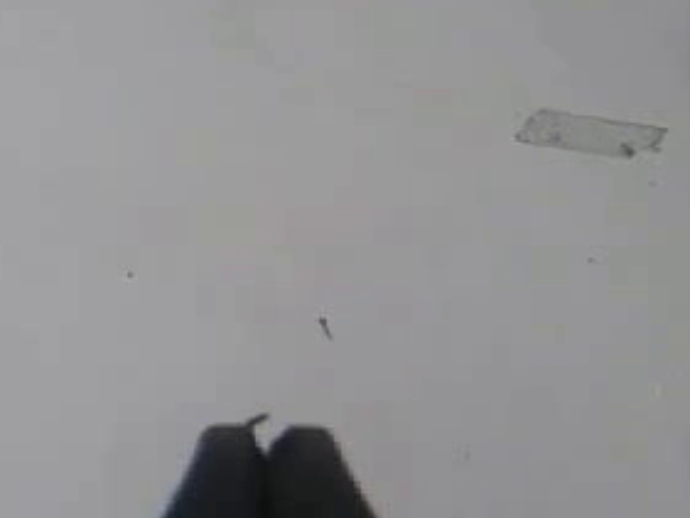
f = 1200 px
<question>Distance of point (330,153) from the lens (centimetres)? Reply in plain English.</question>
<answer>The depth of point (330,153) is 38.5 cm.</answer>
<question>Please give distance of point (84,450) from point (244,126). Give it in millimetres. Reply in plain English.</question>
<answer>The real-world distance between point (84,450) and point (244,126) is approximately 138 mm.</answer>
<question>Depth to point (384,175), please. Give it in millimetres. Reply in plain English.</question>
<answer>The depth of point (384,175) is 381 mm.</answer>
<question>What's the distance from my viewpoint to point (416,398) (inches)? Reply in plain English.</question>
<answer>In this image, the depth of point (416,398) is roughly 12.5 in.</answer>
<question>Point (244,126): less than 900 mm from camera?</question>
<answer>yes</answer>
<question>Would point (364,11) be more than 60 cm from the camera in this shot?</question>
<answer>no</answer>
